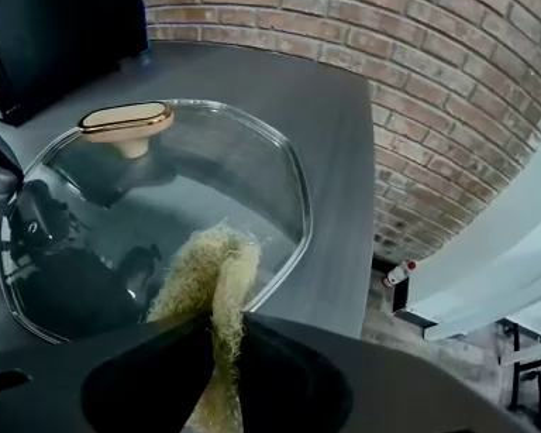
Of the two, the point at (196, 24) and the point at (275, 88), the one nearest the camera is the point at (275, 88).
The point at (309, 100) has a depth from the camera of 33 cm.
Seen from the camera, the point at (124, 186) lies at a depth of 17 cm.
